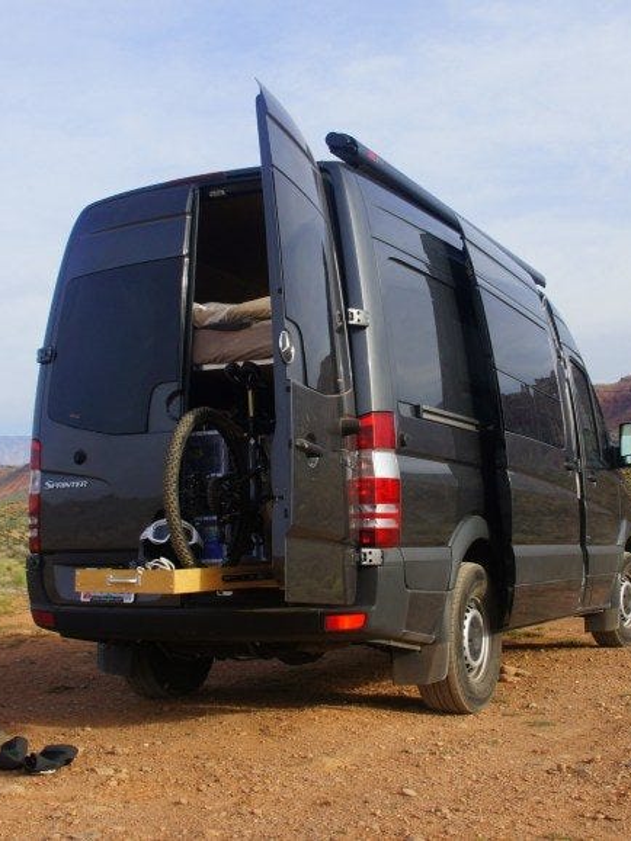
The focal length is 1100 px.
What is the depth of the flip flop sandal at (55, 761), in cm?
511.3
